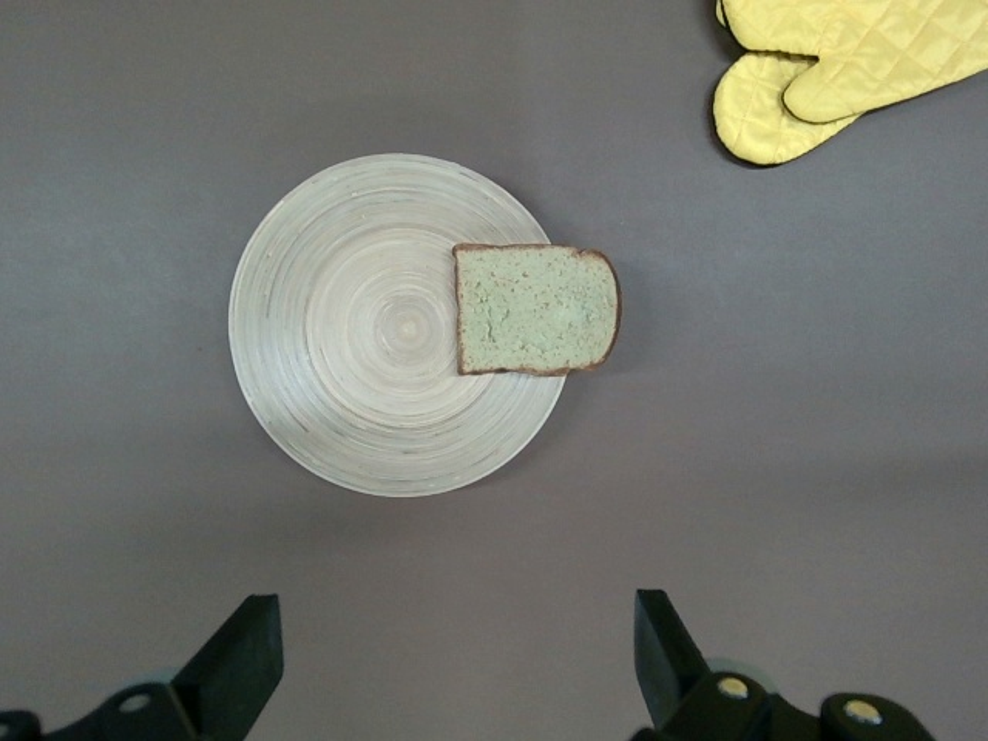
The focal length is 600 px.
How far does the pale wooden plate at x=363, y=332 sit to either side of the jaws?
11.6 centimetres to the left
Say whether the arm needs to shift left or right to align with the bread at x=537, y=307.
Right
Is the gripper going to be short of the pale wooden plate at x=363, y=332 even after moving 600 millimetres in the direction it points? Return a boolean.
False
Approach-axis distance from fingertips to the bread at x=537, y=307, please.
35.1 centimetres
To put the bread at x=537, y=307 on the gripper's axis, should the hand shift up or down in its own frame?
Up
